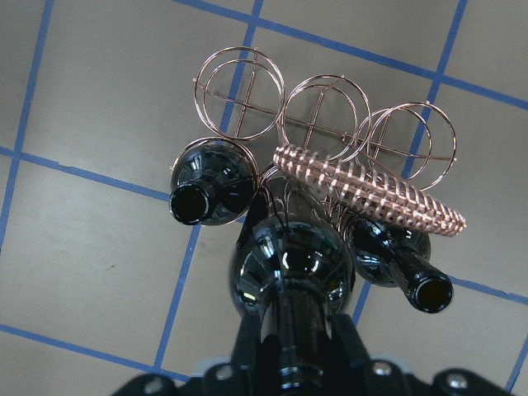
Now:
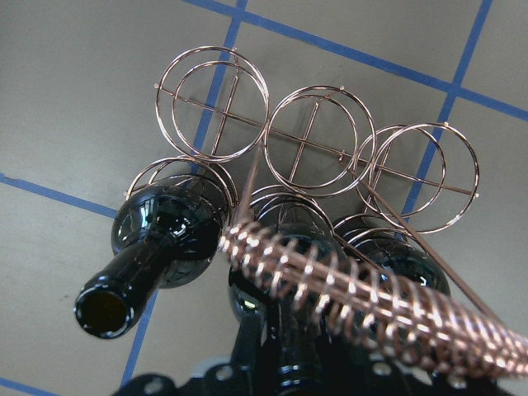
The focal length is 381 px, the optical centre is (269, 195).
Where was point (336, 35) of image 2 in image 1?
[336, 34]
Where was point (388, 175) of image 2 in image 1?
[385, 152]
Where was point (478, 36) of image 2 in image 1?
[456, 31]
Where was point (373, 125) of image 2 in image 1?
[369, 107]
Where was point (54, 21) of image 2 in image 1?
[99, 32]
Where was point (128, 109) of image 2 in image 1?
[162, 103]
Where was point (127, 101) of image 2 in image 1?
[162, 96]
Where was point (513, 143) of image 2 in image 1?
[491, 121]
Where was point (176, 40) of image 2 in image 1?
[201, 43]
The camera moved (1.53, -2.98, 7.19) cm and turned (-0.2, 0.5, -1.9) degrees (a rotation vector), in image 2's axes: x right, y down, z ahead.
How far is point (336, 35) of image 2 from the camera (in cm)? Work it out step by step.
Match in image 1: (336, 34)
Lens distortion: small
With the camera's turn undone = (336, 34) rotated by (0.2, -0.5, 1.9) degrees = (338, 35)
Disparity in x = 338 - 336 = 2 px, too small to triangulate
Depth ~ 38.8 cm
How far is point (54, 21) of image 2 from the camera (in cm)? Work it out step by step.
Match in image 1: (99, 32)
Lens distortion: small
With the camera's turn undone = (99, 32) rotated by (0.2, -0.5, 1.9) degrees = (100, 24)
Disparity in x = 100 - 54 = 46 px
Pixels from centre = 100 - 269 = -169 px
Depth = (focal length * move right - pixels from centre * move ahead) / disparity = (381 * 1.53 - (-169) * 7.19) / 46 = (582.93 - (-1215.11)) / 46 = 1798.04 / 46 = 39.1 cm
